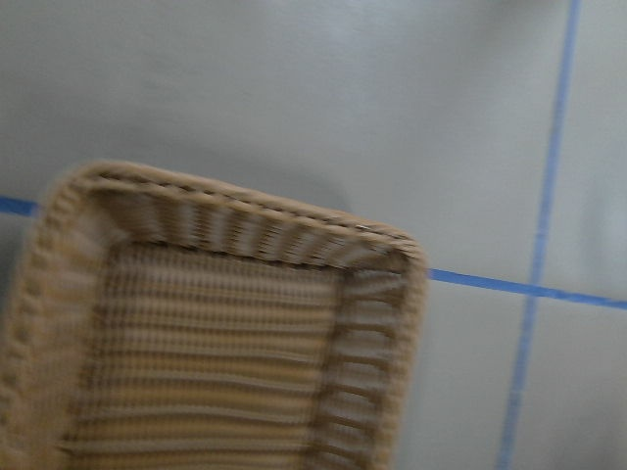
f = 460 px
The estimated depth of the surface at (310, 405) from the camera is 35 cm.
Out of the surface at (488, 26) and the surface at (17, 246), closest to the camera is the surface at (17, 246).
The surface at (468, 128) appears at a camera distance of 41 cm.
